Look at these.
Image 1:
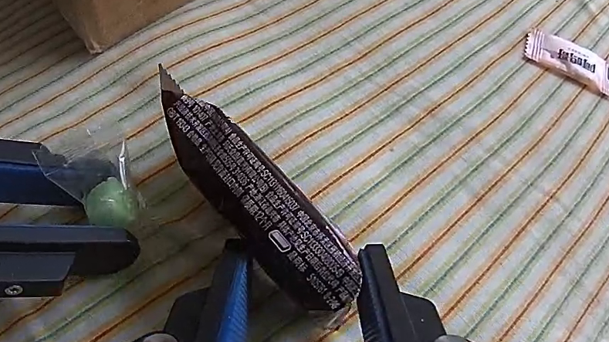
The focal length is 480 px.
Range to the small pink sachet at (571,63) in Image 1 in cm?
The small pink sachet at (571,63) in Image 1 appears at a camera distance of 18.8 cm.
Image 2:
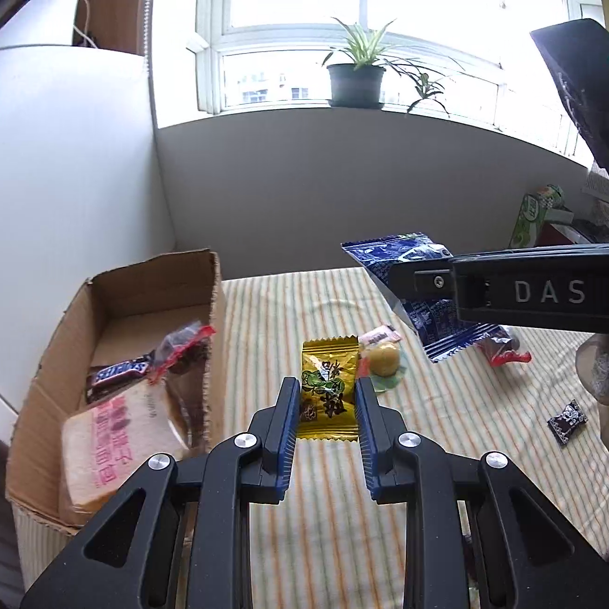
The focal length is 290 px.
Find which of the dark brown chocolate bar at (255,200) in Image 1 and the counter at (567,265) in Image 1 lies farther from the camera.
Between the dark brown chocolate bar at (255,200) in Image 1 and the counter at (567,265) in Image 1, the object deeper in the scene is the counter.
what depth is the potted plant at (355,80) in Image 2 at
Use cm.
From the lens, the potted plant at (355,80) in Image 2 is about 50.8 cm away.
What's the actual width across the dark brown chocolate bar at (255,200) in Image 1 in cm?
The dark brown chocolate bar at (255,200) in Image 1 is roughly 1.8 cm across.
